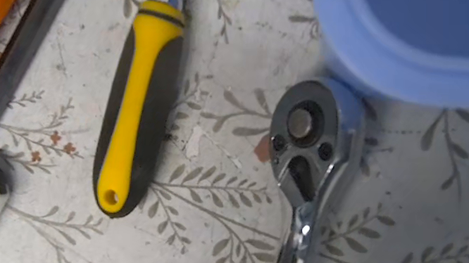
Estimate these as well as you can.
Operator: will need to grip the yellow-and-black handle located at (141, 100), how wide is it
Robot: Approximately 2.0 centimetres.
